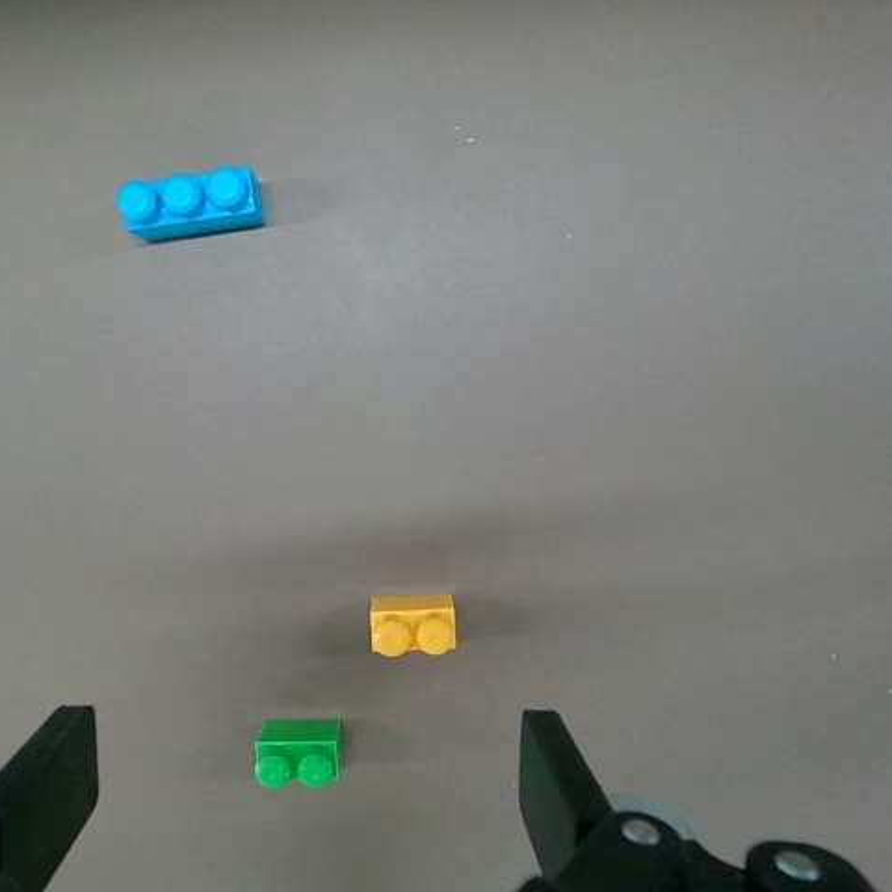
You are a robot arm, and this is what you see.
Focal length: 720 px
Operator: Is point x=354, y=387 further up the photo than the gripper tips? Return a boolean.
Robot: True.
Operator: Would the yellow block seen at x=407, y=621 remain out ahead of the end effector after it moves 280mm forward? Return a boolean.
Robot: True
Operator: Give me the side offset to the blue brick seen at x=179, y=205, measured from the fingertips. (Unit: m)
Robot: It comes to 0.112m left.
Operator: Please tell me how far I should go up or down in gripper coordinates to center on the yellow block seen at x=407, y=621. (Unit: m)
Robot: Shift 0.095m down.
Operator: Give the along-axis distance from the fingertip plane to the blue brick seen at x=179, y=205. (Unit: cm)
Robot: 34.7cm forward.
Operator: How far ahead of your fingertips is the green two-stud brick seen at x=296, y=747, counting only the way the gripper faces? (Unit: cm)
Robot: About 36.2cm.
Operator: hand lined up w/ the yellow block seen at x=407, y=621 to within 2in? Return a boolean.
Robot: False
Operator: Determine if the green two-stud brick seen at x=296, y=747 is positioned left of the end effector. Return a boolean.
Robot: True
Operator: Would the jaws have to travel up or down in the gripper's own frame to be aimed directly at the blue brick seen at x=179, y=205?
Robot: Go up.
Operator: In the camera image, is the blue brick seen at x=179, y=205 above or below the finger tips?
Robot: In the camera image, the blue brick seen at x=179, y=205 is above the finger tips.
